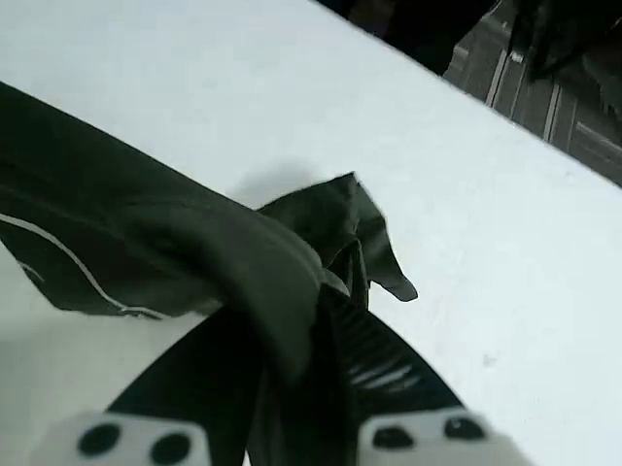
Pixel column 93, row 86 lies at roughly 32.0 cm from the camera.
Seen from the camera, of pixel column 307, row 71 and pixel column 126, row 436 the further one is pixel column 307, row 71.
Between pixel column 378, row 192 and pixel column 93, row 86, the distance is 22.8 cm.
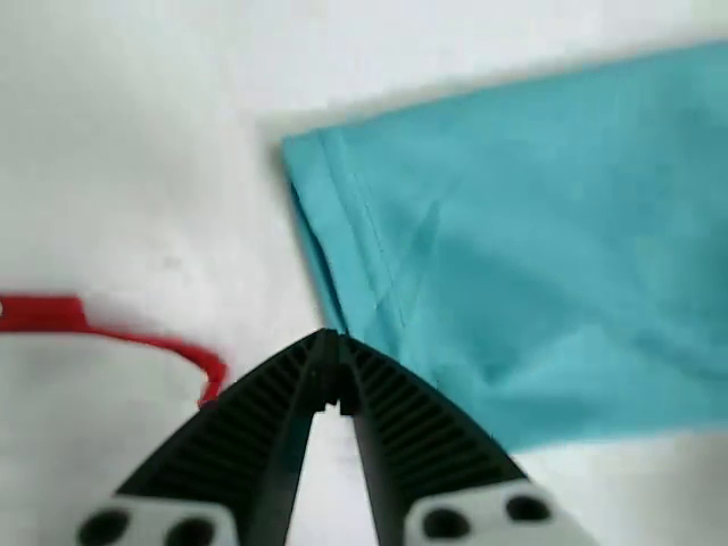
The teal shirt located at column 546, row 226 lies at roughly 17.7 cm from the camera.
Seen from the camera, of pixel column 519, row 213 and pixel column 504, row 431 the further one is pixel column 504, row 431.
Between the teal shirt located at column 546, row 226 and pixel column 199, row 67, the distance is 12.5 cm.
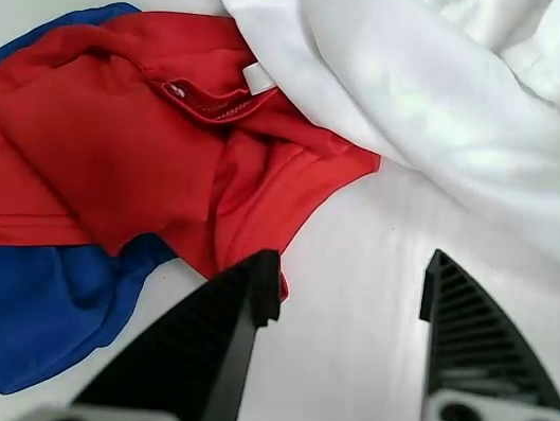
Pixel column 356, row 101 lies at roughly 24.8 cm from the camera.
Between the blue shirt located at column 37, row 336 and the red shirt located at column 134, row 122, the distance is 12.0 cm.
